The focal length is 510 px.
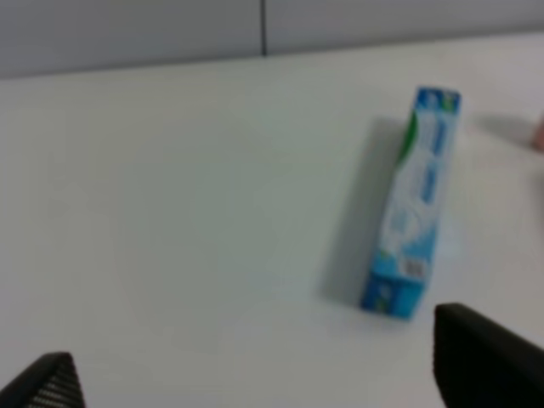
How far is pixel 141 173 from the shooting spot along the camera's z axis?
0.508m

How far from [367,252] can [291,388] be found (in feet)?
0.443

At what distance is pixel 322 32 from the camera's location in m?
0.646

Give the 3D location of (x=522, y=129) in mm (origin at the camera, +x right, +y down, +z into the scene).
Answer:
(252, -79, 532)

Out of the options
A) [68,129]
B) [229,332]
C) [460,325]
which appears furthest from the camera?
[68,129]

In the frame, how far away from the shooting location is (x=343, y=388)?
371 mm

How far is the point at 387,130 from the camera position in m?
0.540

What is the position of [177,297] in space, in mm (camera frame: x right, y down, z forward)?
(-80, 74, 420)

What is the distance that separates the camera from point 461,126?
53.9 cm

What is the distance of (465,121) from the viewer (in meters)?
0.544

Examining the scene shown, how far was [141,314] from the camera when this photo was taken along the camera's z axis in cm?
41.1

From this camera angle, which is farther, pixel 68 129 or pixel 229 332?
pixel 68 129

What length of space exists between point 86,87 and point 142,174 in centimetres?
16.4

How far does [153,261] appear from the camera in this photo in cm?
44.2

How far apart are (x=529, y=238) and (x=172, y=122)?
36.5 centimetres

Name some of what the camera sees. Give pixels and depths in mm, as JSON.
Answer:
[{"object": "toothpaste", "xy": [411, 201], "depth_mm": 403}]

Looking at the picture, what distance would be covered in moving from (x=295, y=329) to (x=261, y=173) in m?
0.167

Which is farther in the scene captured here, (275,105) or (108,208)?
(275,105)
